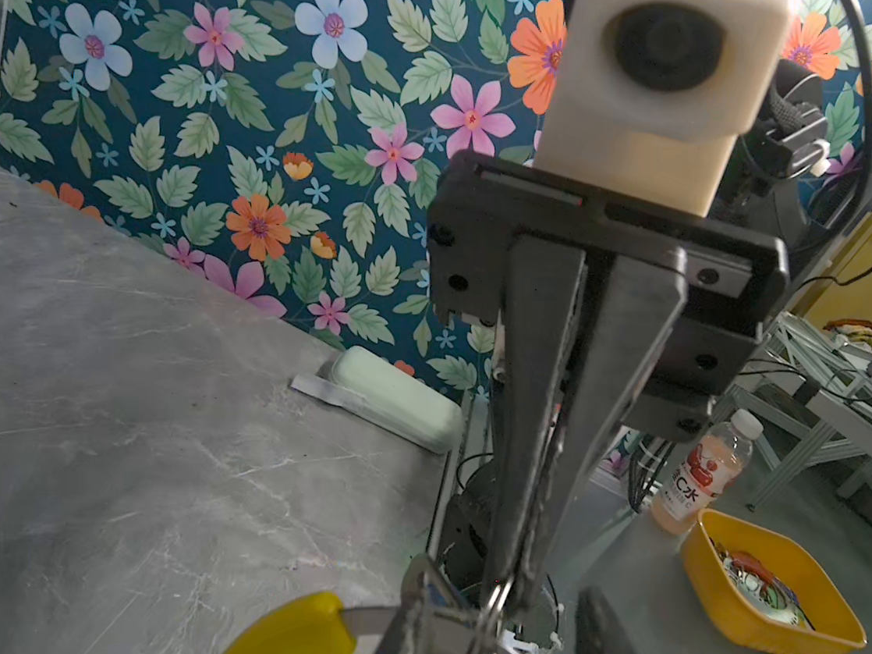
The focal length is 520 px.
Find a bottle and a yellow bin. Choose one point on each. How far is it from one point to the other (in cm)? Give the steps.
Bottle: at (717, 460), depth ~ 72.1 cm
Yellow bin: at (837, 635), depth ~ 70.6 cm
Gap across the image ~ 26.8 cm
Depth gap = 72.1 - 70.6 = 1.5 cm
Straight-line distance = sqrt(gap across the image**2 + depth gap**2) = sqrt(26.8**2 + 1.5**2) = 26.8 cm
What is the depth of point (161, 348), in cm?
55.4
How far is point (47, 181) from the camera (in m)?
0.710
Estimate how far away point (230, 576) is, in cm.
41.4
